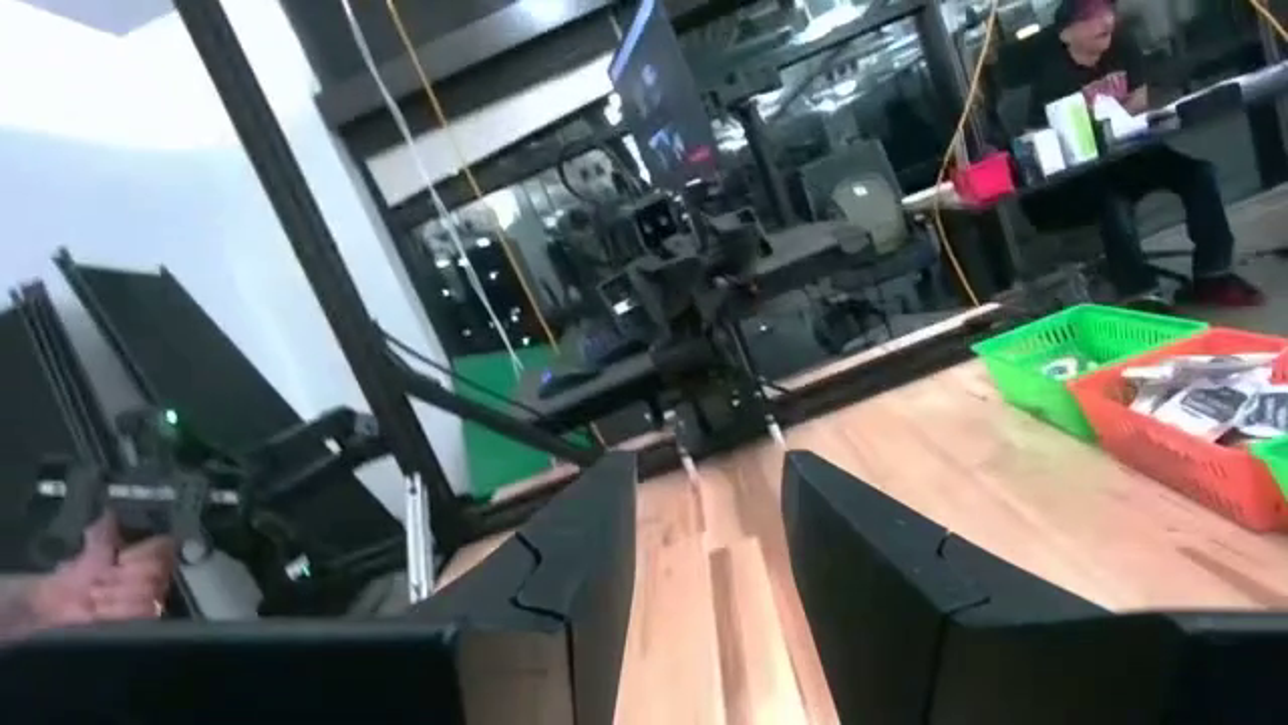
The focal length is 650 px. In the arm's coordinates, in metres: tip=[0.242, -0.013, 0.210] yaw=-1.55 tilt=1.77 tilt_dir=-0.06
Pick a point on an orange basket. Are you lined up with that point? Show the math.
Orange basket: pixel (1218, 474)
Spot straight below the gripper: below the image
Error right in the image ≈ 0.243 m
Error up in the image ≈ 0.232 m
Image right, in the arm's axes = (cos(yaw), sin(yaw)) = (cos(-1.55), sin(-1.55)) = (0.021, -1.000)
Image up, in the arm's axes = (-sin(yaw), cos(yaw)) = (1.000, 0.021)
Move = error right * image right + error up * image up = 0.243 * (0.021, -1.000) + 0.232 * (1.000, 0.021) = (0.237, -0.238) m
Goal = tip + move = (0.242, -0.013) + (0.237, -0.238) = (0.479, -0.251) m
Length of the move = sqrt(0.237^2 + (-0.238)^2) = 0.336 m
Lined up (within 0.02 m)? 0.336 >= 0.02, so no
